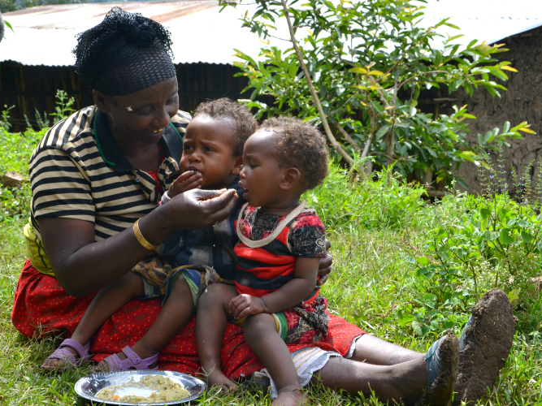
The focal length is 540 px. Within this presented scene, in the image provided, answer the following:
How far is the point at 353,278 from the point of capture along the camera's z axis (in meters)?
3.31

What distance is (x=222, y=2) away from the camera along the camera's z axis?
213 inches

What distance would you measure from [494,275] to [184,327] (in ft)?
4.96

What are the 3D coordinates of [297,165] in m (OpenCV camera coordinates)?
(0.11, -0.15, 2.21)

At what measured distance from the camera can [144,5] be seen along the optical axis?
1321 centimetres

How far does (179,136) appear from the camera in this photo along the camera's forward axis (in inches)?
103

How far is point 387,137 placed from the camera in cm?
563

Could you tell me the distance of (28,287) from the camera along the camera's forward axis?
2.57 meters

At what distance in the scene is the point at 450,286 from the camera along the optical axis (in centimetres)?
270

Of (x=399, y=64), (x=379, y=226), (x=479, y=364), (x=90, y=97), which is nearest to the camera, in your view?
(x=479, y=364)

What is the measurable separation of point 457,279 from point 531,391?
0.84m

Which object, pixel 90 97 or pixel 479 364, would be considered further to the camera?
pixel 90 97

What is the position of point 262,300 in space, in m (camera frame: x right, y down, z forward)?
(-0.03, 0.38, 2.08)

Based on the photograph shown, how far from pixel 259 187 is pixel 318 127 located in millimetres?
3997

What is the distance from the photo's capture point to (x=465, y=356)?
1851 millimetres

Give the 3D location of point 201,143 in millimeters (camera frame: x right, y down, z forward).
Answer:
(-296, -254, 2298)

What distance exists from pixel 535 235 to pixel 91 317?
2.16 metres

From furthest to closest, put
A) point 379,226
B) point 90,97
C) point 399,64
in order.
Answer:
point 90,97
point 399,64
point 379,226

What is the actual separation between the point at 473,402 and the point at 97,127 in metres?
1.86

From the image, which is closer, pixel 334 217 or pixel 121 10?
pixel 121 10

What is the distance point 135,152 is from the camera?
8.07 feet

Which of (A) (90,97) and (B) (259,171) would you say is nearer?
(B) (259,171)

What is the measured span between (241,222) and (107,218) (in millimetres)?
592
